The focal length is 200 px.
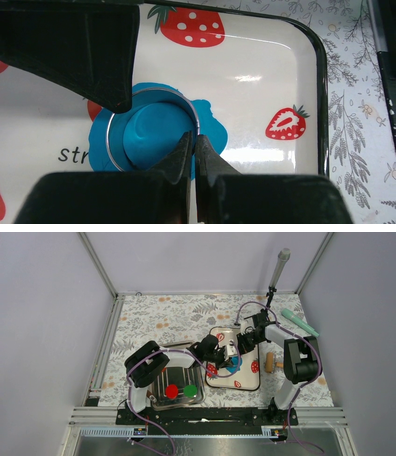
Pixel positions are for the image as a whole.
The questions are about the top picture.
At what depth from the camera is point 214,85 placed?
0.20 meters

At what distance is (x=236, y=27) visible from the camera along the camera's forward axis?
21.3 centimetres

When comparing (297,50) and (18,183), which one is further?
(297,50)

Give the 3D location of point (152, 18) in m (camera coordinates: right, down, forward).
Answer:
(-0.049, -0.101, 0.211)

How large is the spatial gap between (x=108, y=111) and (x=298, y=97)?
18.1 centimetres

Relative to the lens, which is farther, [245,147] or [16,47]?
[245,147]

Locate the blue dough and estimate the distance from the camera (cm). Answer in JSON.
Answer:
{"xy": [154, 135], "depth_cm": 18.0}

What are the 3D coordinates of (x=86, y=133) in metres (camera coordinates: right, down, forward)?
(-0.102, 0.018, 0.182)

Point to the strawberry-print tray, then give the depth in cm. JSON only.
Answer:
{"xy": [261, 60], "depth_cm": 20.4}

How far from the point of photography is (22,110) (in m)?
0.18

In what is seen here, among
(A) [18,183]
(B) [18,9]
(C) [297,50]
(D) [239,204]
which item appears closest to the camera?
(D) [239,204]

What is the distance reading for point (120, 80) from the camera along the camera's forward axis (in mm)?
132

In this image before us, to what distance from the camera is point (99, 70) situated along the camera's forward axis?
0.12 meters

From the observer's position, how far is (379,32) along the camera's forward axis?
220mm

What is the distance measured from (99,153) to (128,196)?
16.5cm

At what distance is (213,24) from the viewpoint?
0.694 feet

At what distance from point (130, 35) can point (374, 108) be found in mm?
237

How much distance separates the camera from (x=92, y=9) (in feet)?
0.29

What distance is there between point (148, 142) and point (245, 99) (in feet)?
0.32

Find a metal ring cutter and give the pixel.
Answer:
[159,89]
